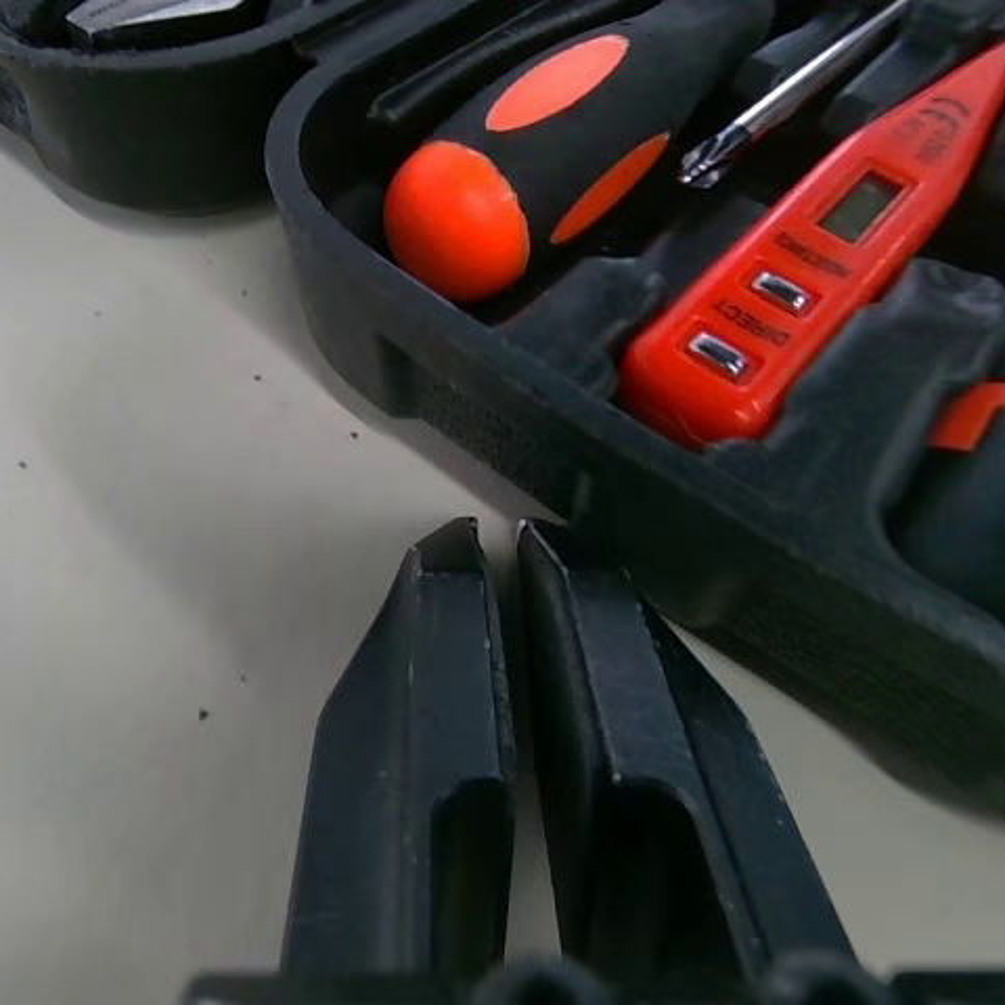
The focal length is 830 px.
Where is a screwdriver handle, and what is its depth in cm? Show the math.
Position in the image: (560, 124)
Edge pixels: (529, 61), (627, 192)
Apparent size = √((627 − 529)² + (192 − 61)²) = 164 px
Real size ≈ 2.2 cm
Depth = focal length × real size / apparent size = 830 × 2.2 / 164 = 11.1 cm
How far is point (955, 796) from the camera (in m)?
0.089
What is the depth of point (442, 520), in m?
0.107
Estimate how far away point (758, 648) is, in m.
0.091
